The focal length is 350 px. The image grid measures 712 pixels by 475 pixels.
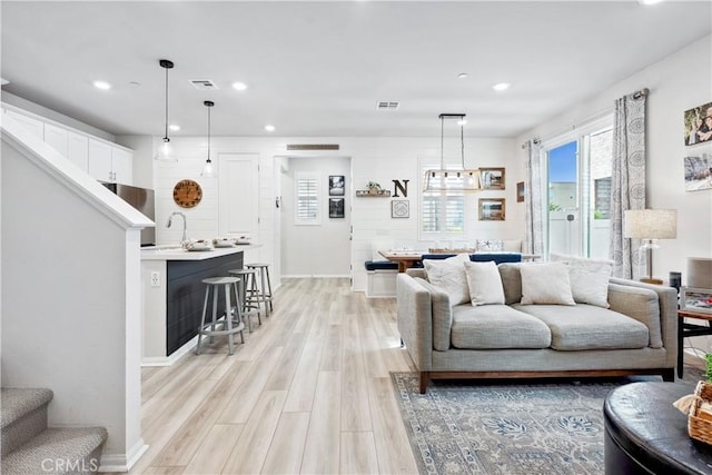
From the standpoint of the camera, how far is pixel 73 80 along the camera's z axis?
3.91 m

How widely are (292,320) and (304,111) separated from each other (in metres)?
2.93

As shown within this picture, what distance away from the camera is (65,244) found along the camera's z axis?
1720 mm

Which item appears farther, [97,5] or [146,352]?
[146,352]

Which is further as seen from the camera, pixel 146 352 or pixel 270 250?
pixel 270 250

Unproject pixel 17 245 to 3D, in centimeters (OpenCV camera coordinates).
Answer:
(-167, 4, 172)

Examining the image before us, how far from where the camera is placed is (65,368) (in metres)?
1.73

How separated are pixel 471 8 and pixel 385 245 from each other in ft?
13.9

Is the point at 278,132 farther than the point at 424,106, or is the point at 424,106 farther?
the point at 278,132

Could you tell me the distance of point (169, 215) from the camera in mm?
6434

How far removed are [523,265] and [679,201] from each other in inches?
65.3

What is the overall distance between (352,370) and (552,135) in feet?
15.8

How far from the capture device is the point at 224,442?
1910 mm

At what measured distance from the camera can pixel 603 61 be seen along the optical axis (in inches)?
139

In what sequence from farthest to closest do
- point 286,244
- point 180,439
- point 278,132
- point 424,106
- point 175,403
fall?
point 286,244 → point 278,132 → point 424,106 → point 175,403 → point 180,439

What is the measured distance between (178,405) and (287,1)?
293 cm

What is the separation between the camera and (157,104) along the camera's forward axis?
4633mm

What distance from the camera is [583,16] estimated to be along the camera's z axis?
8.93 ft

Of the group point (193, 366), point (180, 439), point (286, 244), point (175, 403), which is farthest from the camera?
point (286, 244)

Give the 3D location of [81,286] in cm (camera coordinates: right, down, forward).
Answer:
(-135, 24, 171)

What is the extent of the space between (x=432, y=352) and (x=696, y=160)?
2.99m

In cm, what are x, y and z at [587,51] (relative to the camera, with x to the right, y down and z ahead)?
(219, -176, 330)

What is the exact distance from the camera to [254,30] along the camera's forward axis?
9.55 ft
